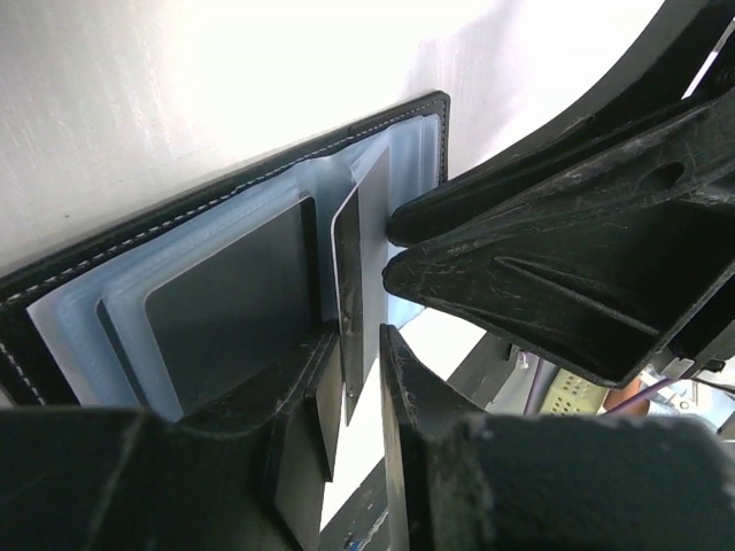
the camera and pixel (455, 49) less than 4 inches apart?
No.

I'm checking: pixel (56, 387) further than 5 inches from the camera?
No.

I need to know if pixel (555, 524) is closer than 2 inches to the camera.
Yes.

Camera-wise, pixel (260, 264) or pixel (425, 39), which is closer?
Pixel (260, 264).

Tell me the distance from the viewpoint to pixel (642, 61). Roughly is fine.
5 inches.

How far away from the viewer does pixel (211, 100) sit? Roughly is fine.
4 inches.

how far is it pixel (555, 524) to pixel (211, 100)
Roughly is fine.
4 inches.

